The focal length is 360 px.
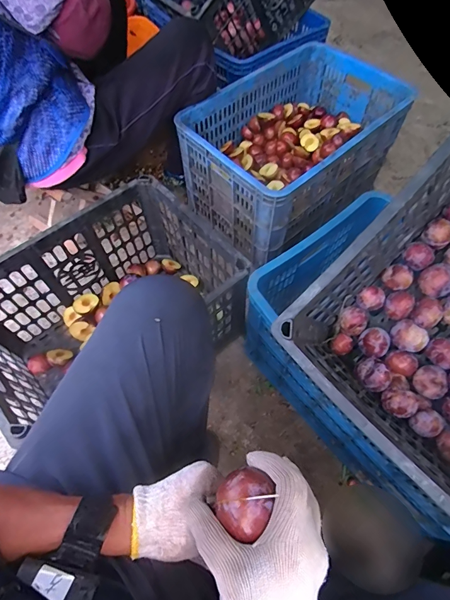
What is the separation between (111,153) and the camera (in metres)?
0.778

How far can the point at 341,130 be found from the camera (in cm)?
100.7

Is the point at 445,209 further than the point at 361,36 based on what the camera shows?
No

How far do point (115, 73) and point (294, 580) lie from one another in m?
0.887

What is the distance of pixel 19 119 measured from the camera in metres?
0.647

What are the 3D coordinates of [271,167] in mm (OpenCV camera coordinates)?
(127, -363, 978)

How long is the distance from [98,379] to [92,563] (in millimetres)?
179

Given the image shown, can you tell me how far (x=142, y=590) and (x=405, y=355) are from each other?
1.692ft

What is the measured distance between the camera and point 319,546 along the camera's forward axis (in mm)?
293

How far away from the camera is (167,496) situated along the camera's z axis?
1.131ft

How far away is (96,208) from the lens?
753 mm

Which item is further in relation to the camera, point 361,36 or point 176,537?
point 361,36

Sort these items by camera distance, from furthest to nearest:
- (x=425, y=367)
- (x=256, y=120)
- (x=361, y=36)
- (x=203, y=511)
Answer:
(x=361, y=36)
(x=256, y=120)
(x=425, y=367)
(x=203, y=511)

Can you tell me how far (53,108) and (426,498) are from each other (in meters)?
0.935

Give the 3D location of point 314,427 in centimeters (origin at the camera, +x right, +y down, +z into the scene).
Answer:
(19.0, 27.0, 75.2)

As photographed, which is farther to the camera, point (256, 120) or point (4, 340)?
point (256, 120)

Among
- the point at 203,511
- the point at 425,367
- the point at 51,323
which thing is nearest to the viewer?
the point at 203,511

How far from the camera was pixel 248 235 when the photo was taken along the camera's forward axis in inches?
37.06

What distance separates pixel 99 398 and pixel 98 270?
0.516 meters

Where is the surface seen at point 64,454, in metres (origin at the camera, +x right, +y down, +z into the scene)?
(-0.182, 0.176, 0.404)

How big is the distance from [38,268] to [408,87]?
974 millimetres

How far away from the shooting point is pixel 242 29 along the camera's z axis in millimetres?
1064

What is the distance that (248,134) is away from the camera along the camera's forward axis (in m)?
1.041
